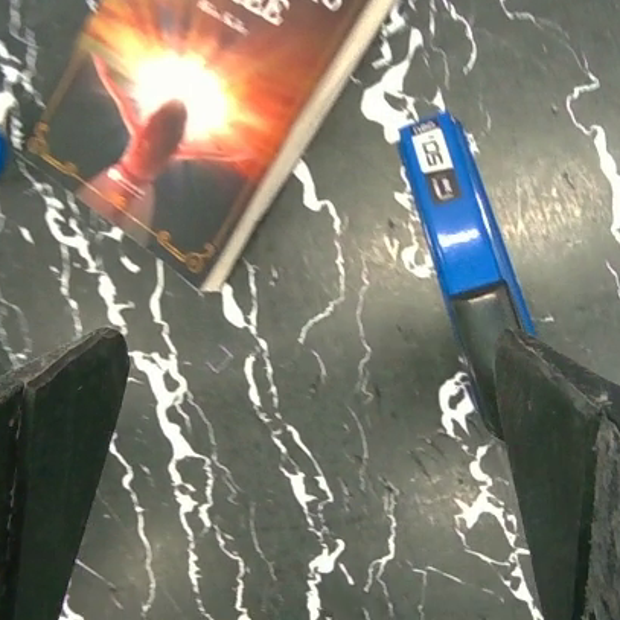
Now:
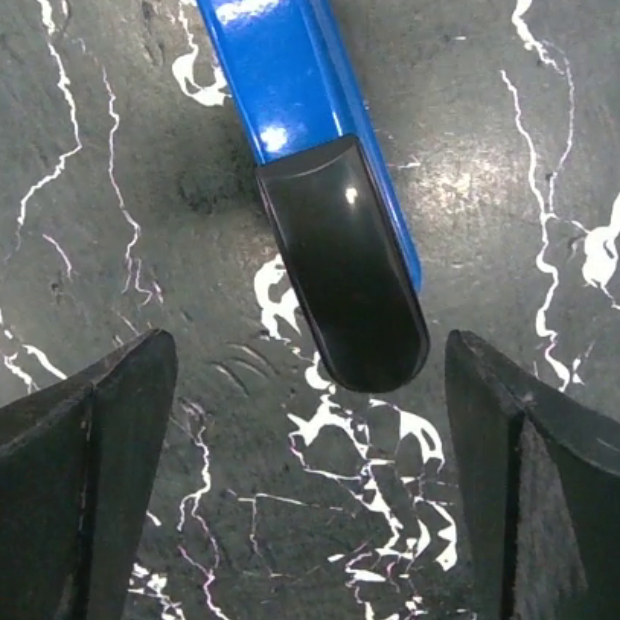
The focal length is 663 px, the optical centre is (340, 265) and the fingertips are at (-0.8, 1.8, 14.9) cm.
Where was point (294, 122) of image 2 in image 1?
[470, 272]
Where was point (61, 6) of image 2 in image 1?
[345, 220]
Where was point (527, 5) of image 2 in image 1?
out of view
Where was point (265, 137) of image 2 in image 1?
[454, 280]
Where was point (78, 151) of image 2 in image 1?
[341, 300]
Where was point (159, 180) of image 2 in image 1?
[386, 322]
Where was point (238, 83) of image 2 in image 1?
[442, 252]
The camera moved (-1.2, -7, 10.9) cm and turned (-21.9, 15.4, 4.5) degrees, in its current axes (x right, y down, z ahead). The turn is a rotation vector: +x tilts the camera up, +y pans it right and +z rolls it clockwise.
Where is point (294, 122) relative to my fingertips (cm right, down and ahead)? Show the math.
In image 1: (470, 272)
Lens distortion: small
Without the rotation = (470, 272) rotated by (21.9, -15.4, -4.5) degrees = (281, 3)
Shift in y = 3 − 122 = -119 px
Pixels from centre = 3 − 265 = -262 px
Depth = (focal length × move down − pixels from centre × move ahead) / shift = (663 × (-7) − (-262) × 10.9) / (-119) = (-4641 − (-2855.8)) / (-119) = -1785.2 / (-119) = 15.0 cm
Right of the camera = (x − centre x) × depth / focal length = (294 − 340) × 15.0 / 663 = -1.0 cm
Down from the camera = (y − centre y) × depth / focal length = (122 − 265) × 15.0 / 663 = -3.2 cm
From the fingertips = (right, down, depth) − fingertips = (-1.0, -3.2, 15.0) − (-0.8, 1.8, 14.9) = (-0.2, -5.0, 0.1) cm
If I closed now, would that point be between the fingertips? no
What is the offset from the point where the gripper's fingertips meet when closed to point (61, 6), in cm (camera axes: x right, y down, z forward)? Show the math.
In image 1: (345, 220)
Lens distortion: small
Without the rotation = (345, 220) rotated by (21.9, -15.4, -4.5) degrees = (136, -57)
Shift in x = 136 − 61 = 75 px
Pixels from centre = 136 − 340 = -204 px
Depth = (focal length × move right − pixels from centre × move ahead) / shift = (663 × (-1.2) − (-204) × 10.9) / 75 = (-795.6 − (-2223.6)) / 75 = 1428 / 75 = 19.0 cm
Right of the camera = (x − centre x) × depth / focal length = (61 − 340) × 19.0 / 663 = -8.0 cm
Down from the camera = (y − centre y) × depth / focal length = (6 − 265) × 19.0 / 663 = -7.4 cm
From the fingertips = (right, down, depth) − fingertips = (-8.0, -7.4, 19.0) − (-0.8, 1.8, 14.9) = (-7.2, -9.2, 4.1) cm
If I closed now, would that point be between the fingertips? no
